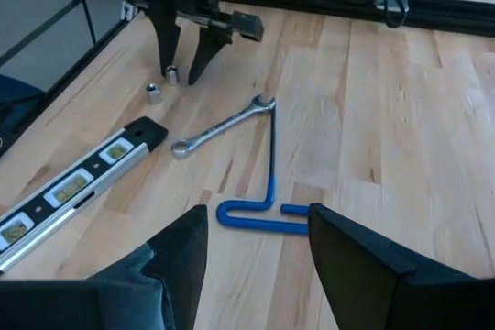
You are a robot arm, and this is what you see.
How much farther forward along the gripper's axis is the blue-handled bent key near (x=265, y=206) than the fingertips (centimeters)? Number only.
15.6
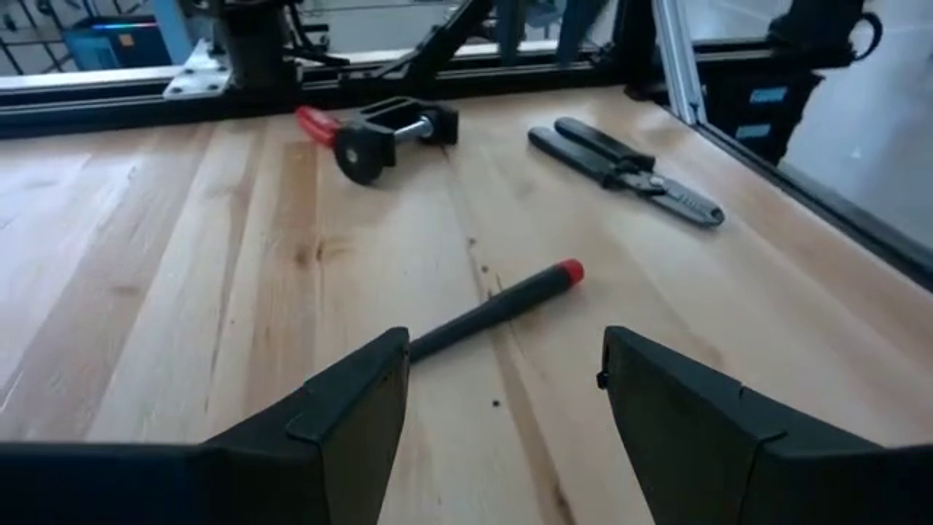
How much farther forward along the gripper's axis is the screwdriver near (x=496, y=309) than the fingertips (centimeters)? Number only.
11.1
